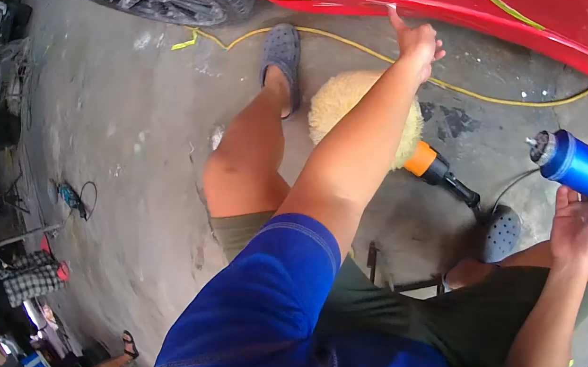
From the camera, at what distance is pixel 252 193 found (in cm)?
41.1

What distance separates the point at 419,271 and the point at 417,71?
0.628m

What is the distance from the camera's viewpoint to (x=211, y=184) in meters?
0.426

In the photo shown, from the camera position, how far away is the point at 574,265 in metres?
0.223

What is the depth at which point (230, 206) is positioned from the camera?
421mm

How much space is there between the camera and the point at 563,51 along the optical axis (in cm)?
41.6

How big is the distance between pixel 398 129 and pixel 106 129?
138.9cm

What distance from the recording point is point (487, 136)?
63.1cm

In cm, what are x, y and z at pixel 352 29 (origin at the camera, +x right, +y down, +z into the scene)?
(15.5, -45.1, 75.5)

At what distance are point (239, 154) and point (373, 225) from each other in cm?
50.1

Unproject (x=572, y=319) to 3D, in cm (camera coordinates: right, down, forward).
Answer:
(35.3, 20.7, 22.5)

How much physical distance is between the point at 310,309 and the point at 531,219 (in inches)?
29.65

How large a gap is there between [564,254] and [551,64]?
0.610 m

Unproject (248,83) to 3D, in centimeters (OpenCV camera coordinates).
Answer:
(-15.8, -32.0, 91.7)

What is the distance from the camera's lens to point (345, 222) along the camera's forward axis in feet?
1.086

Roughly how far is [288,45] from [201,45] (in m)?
0.403

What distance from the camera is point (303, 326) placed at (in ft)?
0.702

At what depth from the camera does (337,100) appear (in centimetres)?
56.1
